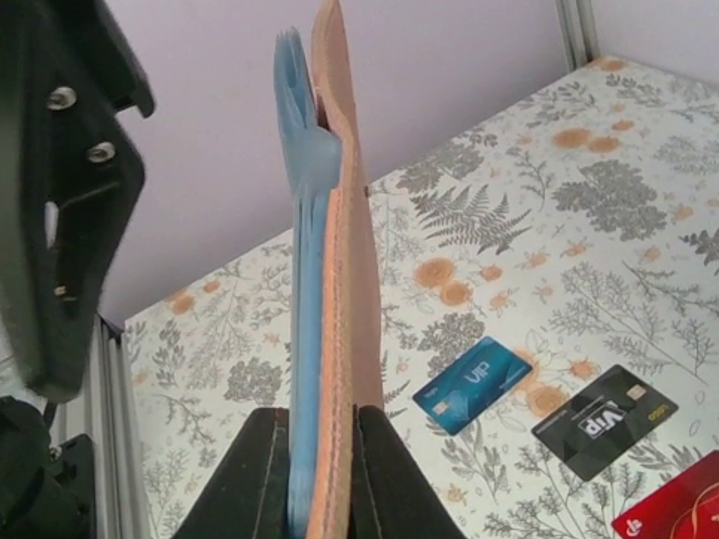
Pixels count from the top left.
Say the blue card at [472, 383] is blown rightward. Does it drift toward the middle or the edge of the image? Answer: The edge.
If the gripper drifted off the blue card at [472, 383] and ended up over the black card at [602, 420], which way did it drift, left or right? Answer: Right.
